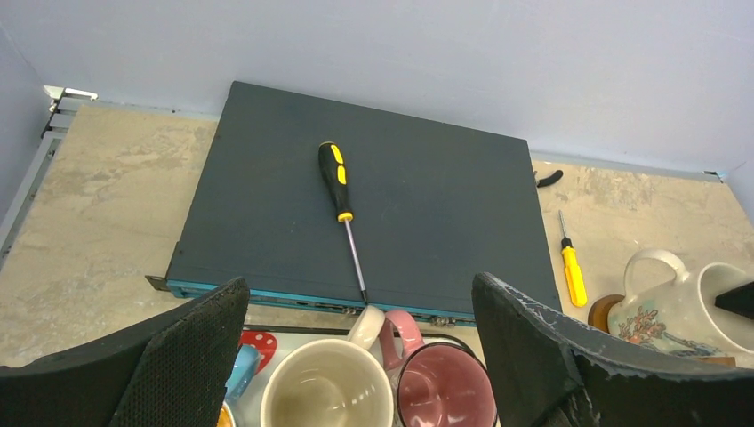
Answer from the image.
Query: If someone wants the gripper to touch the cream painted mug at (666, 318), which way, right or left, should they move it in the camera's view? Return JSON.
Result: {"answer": "right"}
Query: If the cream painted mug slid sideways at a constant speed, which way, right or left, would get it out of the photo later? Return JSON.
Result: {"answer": "left"}
